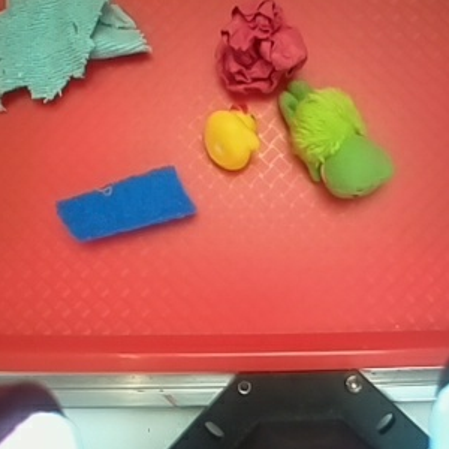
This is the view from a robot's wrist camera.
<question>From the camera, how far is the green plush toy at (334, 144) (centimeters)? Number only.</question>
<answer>25.9</answer>
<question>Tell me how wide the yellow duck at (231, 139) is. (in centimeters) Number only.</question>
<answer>3.0</answer>
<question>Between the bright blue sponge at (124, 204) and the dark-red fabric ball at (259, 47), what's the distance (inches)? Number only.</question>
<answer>4.4</answer>
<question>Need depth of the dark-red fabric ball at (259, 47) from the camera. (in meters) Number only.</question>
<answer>0.263</answer>
